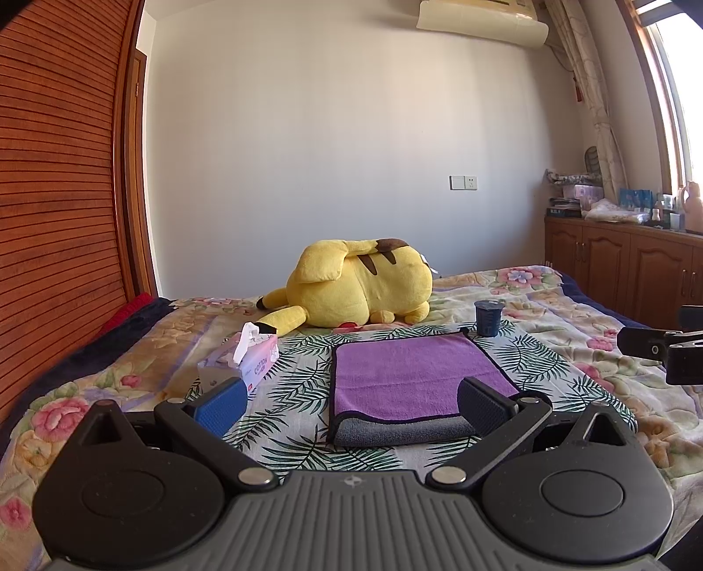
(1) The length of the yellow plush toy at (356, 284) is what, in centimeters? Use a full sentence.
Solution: Lengthwise, the yellow plush toy at (356, 284) comes in at around 37.7 centimeters.
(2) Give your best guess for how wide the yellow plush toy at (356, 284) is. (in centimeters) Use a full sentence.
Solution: The width of the yellow plush toy at (356, 284) is 20.8 centimeters.
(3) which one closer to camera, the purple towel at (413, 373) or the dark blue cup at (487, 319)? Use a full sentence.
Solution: Between the purple towel at (413, 373) and the dark blue cup at (487, 319), the one that comes first in depth is the purple towel.
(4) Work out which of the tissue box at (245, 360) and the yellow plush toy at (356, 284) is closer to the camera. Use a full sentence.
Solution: The nearer to the camera, of the tissue box at (245, 360) and the yellow plush toy at (356, 284), is the tissue box.
